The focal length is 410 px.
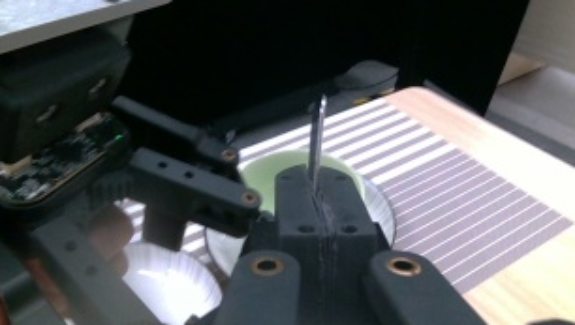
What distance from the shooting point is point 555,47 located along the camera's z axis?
5.002 ft

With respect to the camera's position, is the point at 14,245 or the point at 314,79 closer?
the point at 14,245

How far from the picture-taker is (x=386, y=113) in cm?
58.9

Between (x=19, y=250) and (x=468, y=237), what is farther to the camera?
(x=468, y=237)

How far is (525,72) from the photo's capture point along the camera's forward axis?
1.983m

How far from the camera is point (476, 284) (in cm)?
36.0

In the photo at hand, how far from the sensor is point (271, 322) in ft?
0.181

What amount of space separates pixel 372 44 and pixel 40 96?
70.52 inches

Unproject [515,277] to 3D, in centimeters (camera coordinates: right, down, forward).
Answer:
(20.2, 10.2, 36.4)

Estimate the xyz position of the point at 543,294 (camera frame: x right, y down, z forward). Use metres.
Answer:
(0.218, 0.112, 0.350)

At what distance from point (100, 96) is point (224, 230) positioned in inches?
2.72

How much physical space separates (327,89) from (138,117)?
1.656 meters

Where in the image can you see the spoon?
(314, 141)

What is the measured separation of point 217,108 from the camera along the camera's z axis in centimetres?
152.8

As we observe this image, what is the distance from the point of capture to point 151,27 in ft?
4.052

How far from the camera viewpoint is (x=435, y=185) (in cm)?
46.5

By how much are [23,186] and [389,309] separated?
0.115m

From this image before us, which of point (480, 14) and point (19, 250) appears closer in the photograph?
point (19, 250)
